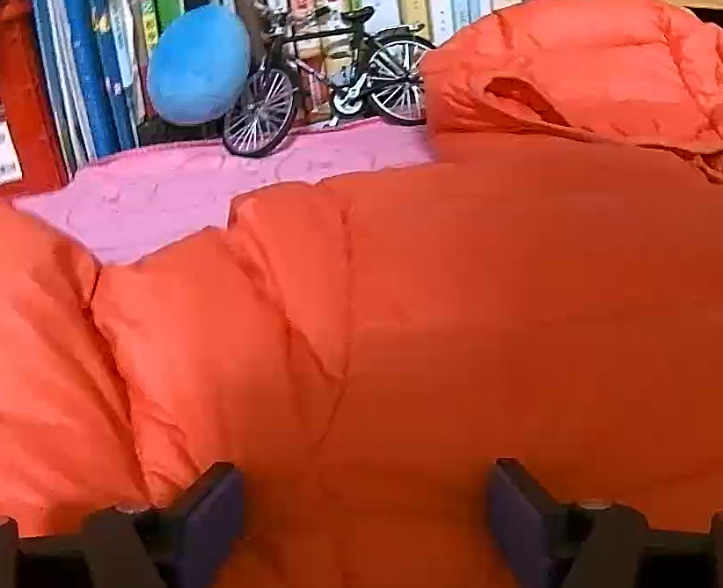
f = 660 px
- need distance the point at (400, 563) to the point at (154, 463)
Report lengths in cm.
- 6.7 centimetres
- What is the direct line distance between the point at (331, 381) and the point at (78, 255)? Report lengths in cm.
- 9.4 centimetres
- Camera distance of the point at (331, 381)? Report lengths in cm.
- 17.4 centimetres
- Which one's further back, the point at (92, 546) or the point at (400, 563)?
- the point at (400, 563)
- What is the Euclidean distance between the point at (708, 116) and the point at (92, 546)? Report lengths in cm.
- 36.8 centimetres
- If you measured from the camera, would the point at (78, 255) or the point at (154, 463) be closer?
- the point at (154, 463)
